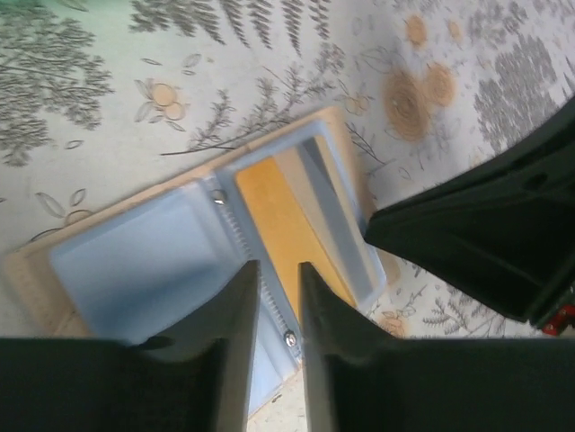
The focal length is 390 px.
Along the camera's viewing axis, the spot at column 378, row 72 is 9.2 inches out.
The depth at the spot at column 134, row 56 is 6.1 inches.
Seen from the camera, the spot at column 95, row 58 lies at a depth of 5.8 inches.
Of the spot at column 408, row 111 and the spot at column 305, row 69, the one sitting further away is the spot at column 408, row 111.
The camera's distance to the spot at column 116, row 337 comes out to 5.5 inches.
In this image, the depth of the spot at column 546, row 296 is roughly 6.3 inches.
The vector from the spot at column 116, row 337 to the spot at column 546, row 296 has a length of 6.8 inches.
